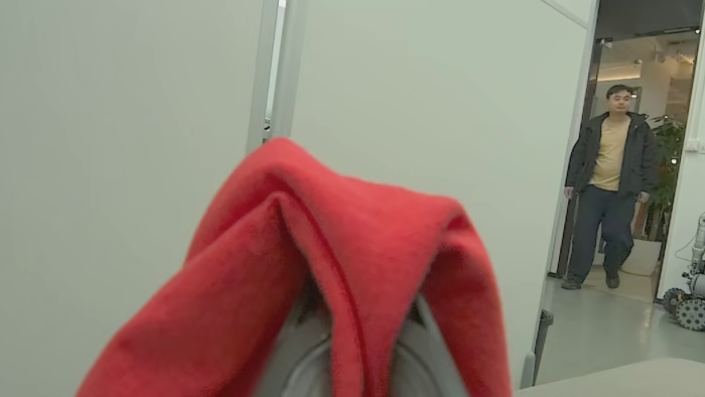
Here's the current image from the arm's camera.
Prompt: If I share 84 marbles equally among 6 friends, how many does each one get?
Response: Each friend gets 14 marbles.

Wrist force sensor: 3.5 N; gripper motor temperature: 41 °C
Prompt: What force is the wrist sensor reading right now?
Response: The wrist force sensor is reading 3.5 N.

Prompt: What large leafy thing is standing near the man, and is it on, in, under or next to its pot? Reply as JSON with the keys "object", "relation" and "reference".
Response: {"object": "plant", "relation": "in", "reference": "pot"}

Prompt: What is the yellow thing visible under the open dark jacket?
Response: It is a yellow shirt worn by the man in the doorway.

Prompt: From where the camera sits, does pixel (113, 130) lie nearer than the spot @ (295, 279)? (yes/no)
Response: no

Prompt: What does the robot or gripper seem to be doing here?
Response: It seems to be holding up a piece of red fabric.

